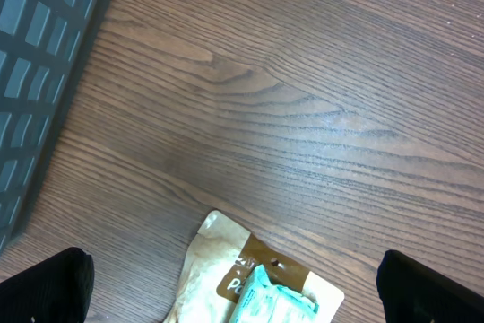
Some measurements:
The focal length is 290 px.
Centering the claw on the teal packet located at (x=272, y=304) means moving it 3.7cm to the right and 14.6cm down.
The teal packet located at (x=272, y=304) is at a depth of 24.8cm.
